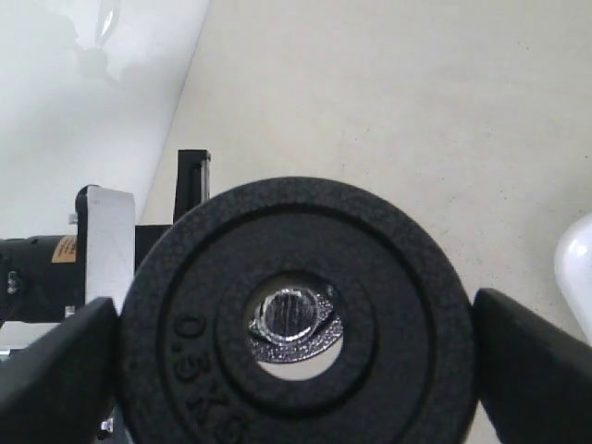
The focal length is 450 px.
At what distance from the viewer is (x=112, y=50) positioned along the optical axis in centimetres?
68.7

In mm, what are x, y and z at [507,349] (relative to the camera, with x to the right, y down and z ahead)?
(45, 31, 98)

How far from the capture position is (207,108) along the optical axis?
29.82 inches

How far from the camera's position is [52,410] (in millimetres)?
87

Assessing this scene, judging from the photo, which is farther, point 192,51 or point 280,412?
point 192,51

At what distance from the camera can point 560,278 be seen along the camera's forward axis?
0.287m

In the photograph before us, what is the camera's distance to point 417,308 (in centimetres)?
11.1

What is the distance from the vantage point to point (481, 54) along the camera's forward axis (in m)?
0.380

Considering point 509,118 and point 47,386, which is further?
point 509,118

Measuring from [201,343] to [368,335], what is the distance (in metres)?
0.041

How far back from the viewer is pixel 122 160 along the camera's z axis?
75.3cm

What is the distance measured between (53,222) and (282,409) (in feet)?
2.328

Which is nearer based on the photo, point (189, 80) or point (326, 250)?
point (326, 250)

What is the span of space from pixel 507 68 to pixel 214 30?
57.4 centimetres

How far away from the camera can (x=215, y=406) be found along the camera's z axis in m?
0.111

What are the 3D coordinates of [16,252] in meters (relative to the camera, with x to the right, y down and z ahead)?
(-0.169, 0.030, 0.279)

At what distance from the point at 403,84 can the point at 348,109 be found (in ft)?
0.243

